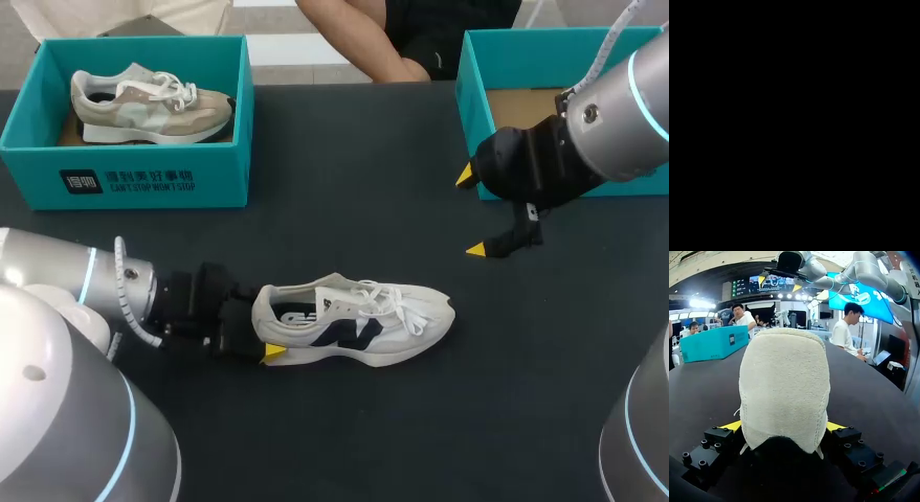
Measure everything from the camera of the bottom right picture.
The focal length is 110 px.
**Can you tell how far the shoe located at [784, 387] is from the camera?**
~61mm

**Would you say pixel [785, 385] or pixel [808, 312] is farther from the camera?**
Pixel [808, 312]

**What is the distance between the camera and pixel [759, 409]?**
~62mm

